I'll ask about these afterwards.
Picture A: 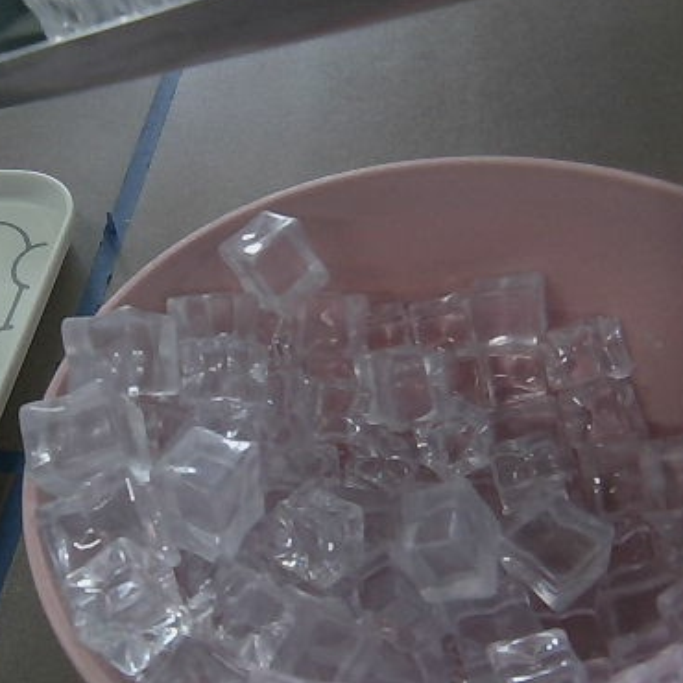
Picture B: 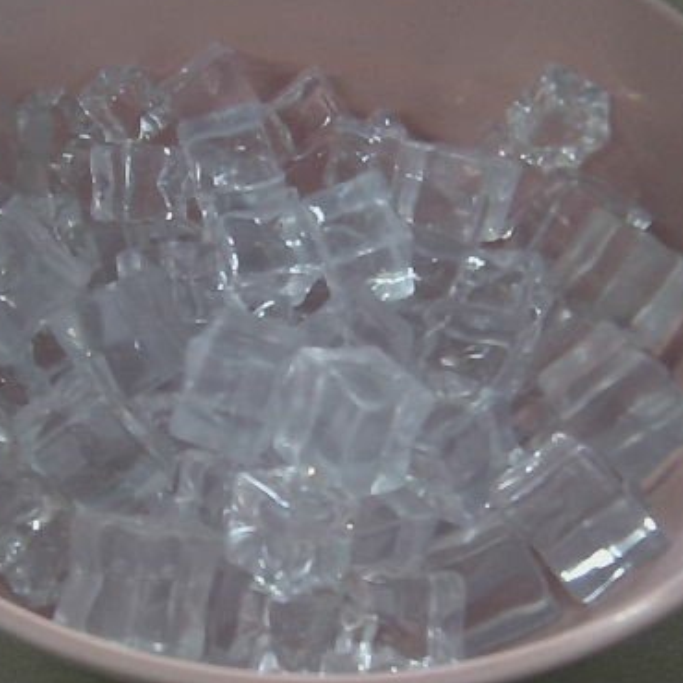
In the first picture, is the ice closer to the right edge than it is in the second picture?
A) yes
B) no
B)
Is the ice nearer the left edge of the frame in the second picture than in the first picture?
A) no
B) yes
A)
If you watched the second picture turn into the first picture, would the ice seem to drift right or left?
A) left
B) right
A)
